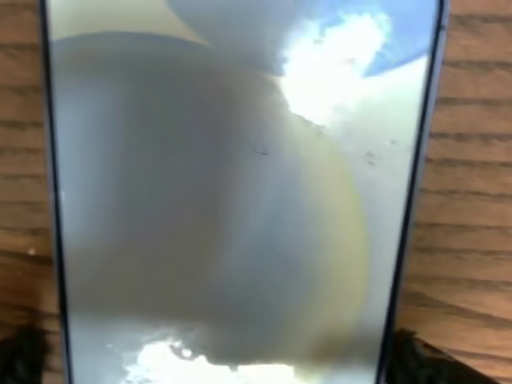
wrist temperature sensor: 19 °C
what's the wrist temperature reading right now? 19 °c
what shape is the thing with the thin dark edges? a flat rectangle
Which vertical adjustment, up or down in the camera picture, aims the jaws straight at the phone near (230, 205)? Up, toward the phone near (230, 205).
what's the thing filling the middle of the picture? looks like a phone or similar flat glossy device
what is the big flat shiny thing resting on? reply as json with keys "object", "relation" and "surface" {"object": "flat shiny thing", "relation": "on", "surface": "wooden surface"}
